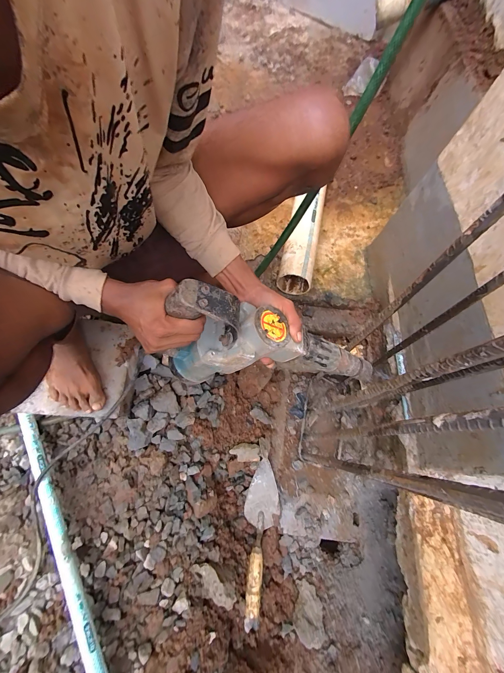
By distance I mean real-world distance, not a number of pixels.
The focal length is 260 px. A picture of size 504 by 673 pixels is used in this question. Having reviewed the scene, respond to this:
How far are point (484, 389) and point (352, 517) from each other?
1.666ft

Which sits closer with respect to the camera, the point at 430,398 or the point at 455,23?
the point at 430,398

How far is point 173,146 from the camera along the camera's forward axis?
0.299m

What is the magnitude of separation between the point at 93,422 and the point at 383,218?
101.0 centimetres

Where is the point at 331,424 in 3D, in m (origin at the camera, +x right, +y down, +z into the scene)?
(0.238, 0.263, 0.769)

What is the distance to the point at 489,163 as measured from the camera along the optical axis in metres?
0.409

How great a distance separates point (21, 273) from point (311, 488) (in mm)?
762

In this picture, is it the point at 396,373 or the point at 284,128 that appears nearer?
the point at 284,128

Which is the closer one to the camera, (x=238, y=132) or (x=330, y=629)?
(x=238, y=132)

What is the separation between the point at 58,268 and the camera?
0.313 m

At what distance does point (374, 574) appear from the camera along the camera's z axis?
2.051 feet

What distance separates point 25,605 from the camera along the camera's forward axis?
481 millimetres

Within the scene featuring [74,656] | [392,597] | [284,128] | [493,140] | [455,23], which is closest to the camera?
[284,128]

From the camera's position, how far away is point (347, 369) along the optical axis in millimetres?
476

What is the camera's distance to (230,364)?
1.275ft

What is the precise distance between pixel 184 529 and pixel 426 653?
0.451 m

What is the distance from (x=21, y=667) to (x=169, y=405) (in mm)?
485

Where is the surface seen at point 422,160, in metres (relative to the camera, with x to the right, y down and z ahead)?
(0.528, -0.542, 0.799)

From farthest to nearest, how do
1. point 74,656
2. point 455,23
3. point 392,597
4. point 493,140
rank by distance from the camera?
point 455,23, point 392,597, point 74,656, point 493,140

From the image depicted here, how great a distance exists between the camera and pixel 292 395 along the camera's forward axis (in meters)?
0.783

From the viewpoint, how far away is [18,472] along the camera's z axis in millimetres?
563

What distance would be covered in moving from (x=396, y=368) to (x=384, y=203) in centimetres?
58.5

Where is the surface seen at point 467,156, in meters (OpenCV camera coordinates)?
(0.376, -0.313, 0.449)
